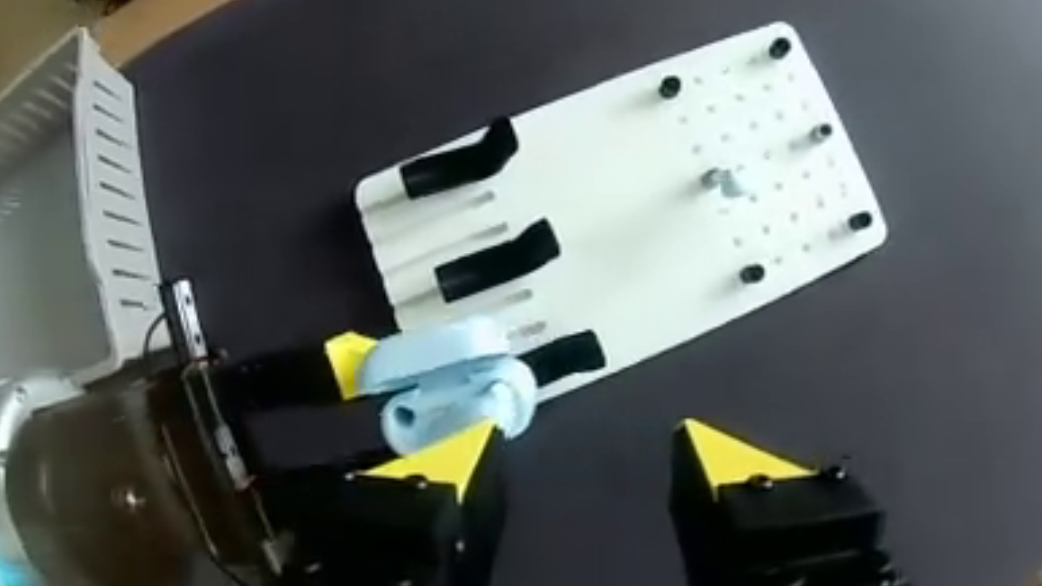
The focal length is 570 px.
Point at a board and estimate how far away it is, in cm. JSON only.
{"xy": [668, 233], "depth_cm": 32.8}
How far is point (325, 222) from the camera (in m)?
0.324
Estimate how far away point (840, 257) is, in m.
0.332
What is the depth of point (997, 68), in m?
0.368
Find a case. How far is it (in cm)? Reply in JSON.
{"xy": [452, 387], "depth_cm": 16.7}
